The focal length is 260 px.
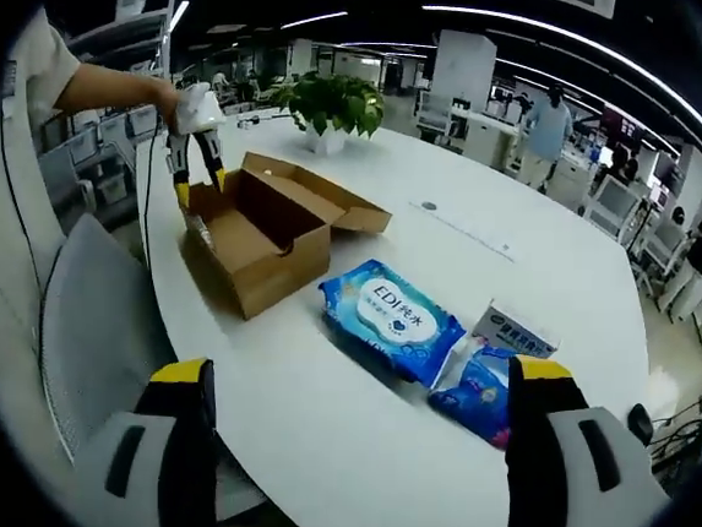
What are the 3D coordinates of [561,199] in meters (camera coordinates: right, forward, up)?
(2.308, 2.071, 0.673)

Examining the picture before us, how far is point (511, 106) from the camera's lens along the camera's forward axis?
11.899 feet

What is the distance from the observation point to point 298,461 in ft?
0.665

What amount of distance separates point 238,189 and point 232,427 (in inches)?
18.12

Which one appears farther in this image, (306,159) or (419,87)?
(419,87)

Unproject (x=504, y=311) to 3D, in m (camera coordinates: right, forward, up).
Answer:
(0.195, 0.285, -0.065)

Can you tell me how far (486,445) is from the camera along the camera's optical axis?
21.2cm

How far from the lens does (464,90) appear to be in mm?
4182

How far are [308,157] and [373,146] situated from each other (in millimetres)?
297

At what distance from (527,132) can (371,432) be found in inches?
116.92

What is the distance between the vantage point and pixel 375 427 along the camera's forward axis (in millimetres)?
238

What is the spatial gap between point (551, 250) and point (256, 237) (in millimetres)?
683

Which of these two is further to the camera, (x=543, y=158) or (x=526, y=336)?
(x=543, y=158)

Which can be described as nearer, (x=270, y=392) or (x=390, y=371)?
(x=270, y=392)

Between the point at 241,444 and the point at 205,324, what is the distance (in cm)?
17.5

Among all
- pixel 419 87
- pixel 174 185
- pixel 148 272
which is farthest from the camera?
pixel 419 87

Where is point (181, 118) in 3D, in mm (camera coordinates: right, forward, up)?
(-250, 272, 206)

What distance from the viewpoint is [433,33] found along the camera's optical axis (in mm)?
3758

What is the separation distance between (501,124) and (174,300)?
12.328 ft

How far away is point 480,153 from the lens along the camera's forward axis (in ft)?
8.782

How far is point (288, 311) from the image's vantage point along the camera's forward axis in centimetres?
34.7

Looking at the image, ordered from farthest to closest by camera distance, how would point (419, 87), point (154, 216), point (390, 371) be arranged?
point (419, 87)
point (154, 216)
point (390, 371)

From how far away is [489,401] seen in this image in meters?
0.210
